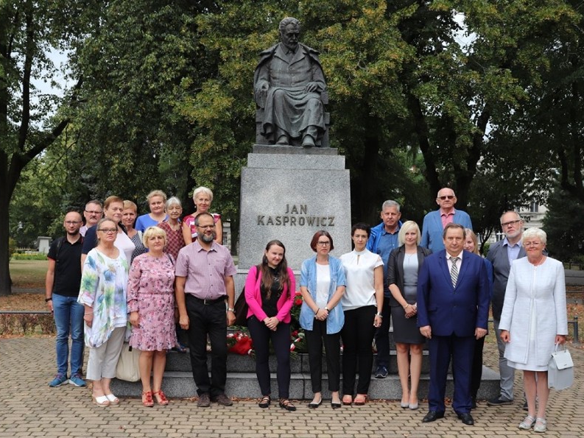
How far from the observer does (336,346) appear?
22.5 feet

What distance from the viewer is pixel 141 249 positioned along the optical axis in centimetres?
751

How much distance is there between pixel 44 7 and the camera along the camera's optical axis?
20.2 m

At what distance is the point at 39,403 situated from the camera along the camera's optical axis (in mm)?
6941

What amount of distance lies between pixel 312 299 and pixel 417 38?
1614 cm

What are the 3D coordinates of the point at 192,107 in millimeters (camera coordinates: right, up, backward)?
(-2714, 3056, -17949)

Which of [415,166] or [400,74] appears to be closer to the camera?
[400,74]

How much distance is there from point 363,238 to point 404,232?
1.44 feet

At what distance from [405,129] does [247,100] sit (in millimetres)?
6057

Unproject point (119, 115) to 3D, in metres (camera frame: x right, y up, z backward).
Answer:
(-4.85, 2.92, -18.49)

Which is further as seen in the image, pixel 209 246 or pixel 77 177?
pixel 77 177

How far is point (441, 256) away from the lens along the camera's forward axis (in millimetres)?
6503

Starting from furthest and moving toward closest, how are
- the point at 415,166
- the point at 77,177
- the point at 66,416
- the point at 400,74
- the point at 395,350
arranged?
the point at 415,166
the point at 77,177
the point at 400,74
the point at 395,350
the point at 66,416

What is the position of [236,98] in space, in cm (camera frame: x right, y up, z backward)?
(-163, 352, -1918)

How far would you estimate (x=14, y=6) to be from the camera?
1936 centimetres

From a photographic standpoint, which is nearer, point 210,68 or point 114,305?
point 114,305

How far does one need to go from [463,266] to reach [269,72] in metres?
4.66

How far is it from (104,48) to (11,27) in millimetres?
2817

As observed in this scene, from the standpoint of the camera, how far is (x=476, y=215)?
33.8 m

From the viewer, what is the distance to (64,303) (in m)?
7.76

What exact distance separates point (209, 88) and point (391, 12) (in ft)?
20.1

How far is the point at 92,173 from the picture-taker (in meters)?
21.3

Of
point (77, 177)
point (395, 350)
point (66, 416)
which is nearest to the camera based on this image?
point (66, 416)
